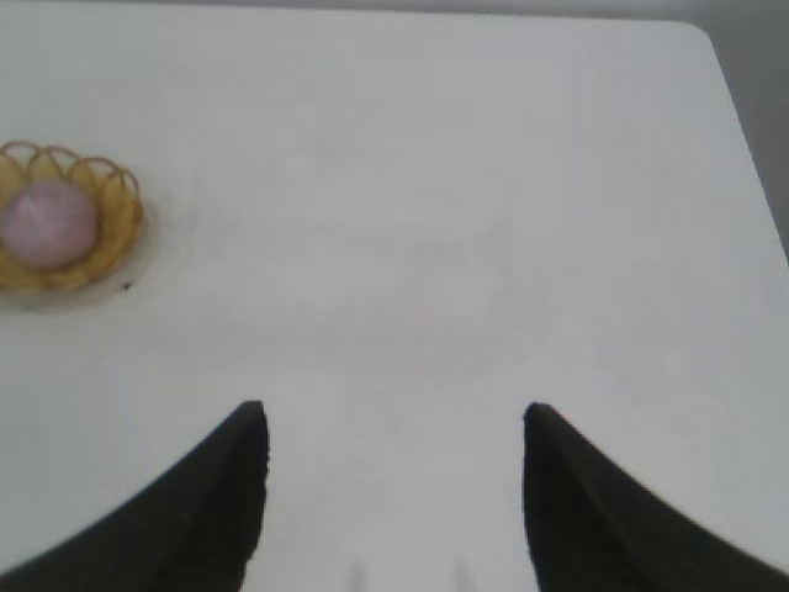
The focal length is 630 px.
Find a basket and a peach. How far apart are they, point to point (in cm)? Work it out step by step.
Basket: pixel (118, 228), depth ≈ 46.6 cm
Peach: pixel (48, 225), depth ≈ 43.6 cm
Gap across the image ≈ 3.4 cm
Depth gap = 46.6 - 43.6 = 3.0 cm
Total distance = √(gap across the image² + depth gap²) = √(3.4² + 3.0²) = 4.5 cm
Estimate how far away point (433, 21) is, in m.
0.625
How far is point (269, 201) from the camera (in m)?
0.508
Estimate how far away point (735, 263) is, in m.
0.474
